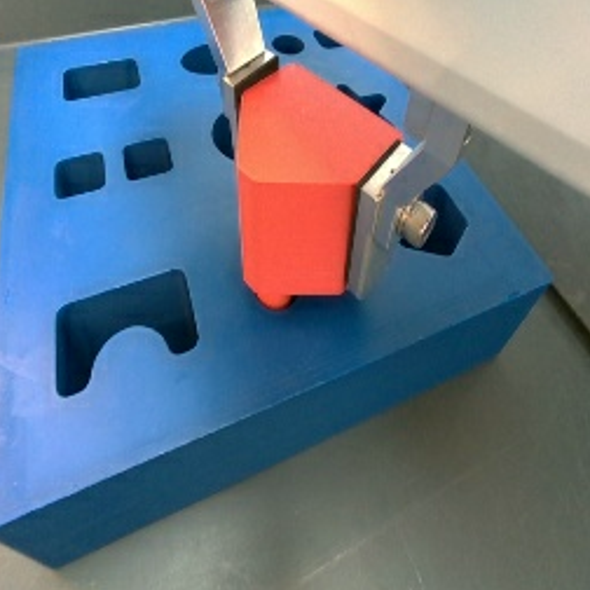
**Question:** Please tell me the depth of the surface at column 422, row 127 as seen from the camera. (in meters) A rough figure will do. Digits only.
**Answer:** 0.09

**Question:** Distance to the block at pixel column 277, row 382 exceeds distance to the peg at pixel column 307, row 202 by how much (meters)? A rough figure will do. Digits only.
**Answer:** 0.02

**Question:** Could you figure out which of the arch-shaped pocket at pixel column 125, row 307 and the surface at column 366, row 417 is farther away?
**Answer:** surface at column 366, row 417

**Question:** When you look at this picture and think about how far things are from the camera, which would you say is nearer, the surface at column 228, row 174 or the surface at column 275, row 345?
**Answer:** surface at column 275, row 345

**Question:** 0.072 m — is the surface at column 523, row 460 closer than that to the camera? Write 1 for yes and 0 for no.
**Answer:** 0

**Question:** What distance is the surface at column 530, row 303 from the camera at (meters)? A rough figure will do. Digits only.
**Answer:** 0.17

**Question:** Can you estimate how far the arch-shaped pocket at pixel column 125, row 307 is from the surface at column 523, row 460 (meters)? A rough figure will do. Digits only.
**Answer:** 0.19

